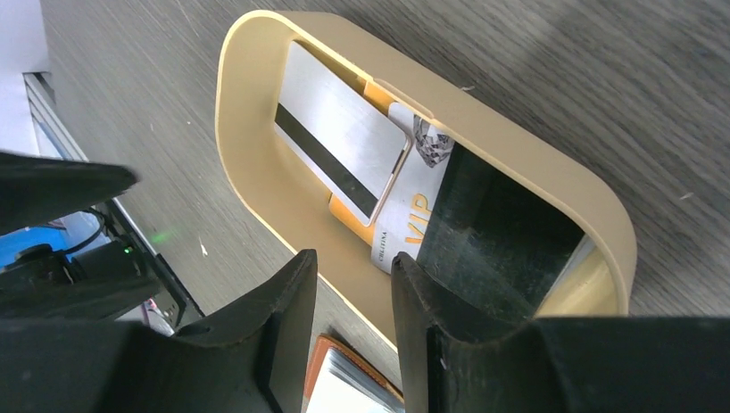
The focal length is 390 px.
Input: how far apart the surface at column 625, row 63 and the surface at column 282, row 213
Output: Around 160mm.
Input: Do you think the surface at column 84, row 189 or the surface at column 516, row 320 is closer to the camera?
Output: The surface at column 516, row 320.
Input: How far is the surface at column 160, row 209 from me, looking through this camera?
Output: Around 402mm.
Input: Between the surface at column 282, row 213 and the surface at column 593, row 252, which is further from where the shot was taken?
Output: The surface at column 282, row 213.
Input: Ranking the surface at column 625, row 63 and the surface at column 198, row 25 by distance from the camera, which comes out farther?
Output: The surface at column 198, row 25.
